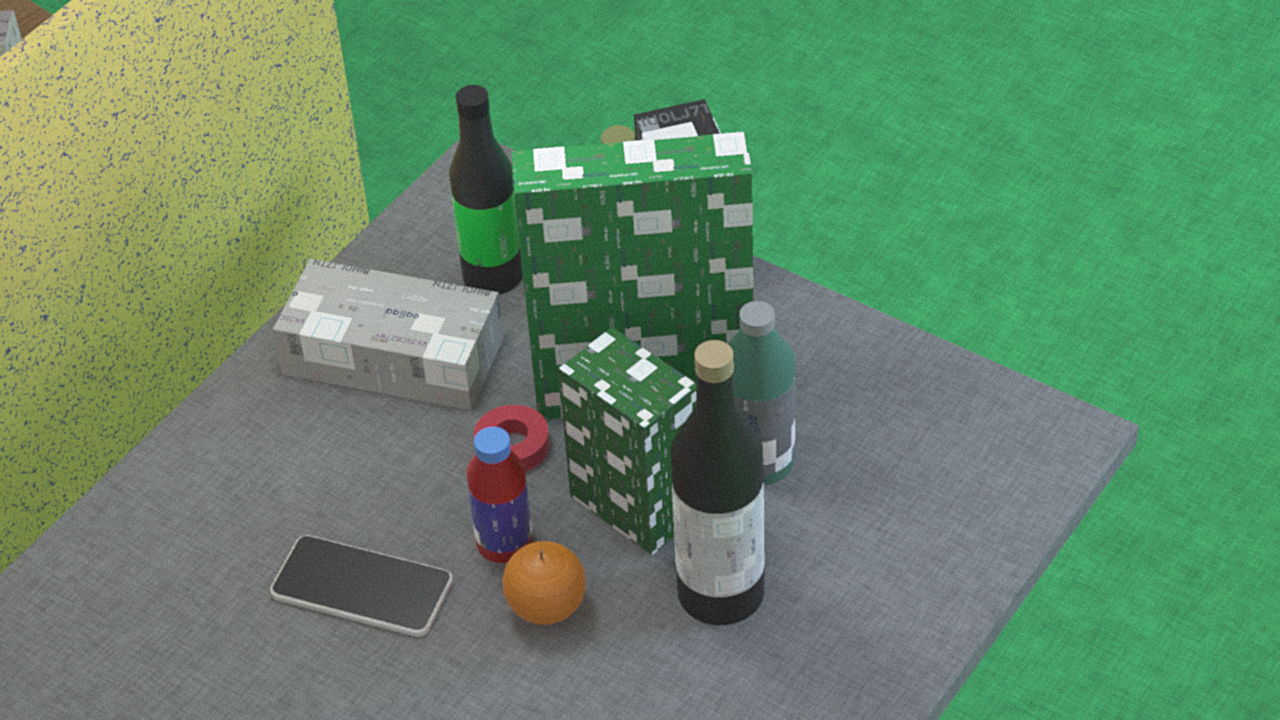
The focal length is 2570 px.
Operator: Which one is less deep in the scene, point (328, 248) or the box at (633, 248)?
(A) point (328, 248) (B) the box at (633, 248)
Robot: B
Operator: Can you tell if point (753, 581) is more than 1 m away from the camera?
(A) No (B) Yes
Robot: B
Operator: What's the z-distance of point (538, 620) from the camera?
(A) 7.89 m (B) 2.19 m (C) 1.15 m (D) 4.16 m
Robot: B
